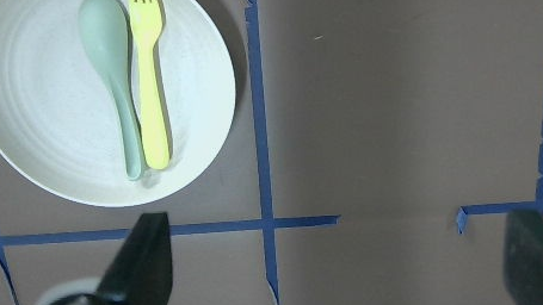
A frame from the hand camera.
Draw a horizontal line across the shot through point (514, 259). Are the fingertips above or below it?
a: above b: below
a
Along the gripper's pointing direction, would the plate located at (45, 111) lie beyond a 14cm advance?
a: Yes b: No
a
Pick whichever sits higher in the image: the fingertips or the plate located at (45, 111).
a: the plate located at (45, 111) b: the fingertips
a
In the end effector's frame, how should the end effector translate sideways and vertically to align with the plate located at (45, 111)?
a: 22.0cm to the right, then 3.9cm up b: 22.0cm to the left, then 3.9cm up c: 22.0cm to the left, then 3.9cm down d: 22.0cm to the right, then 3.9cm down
c
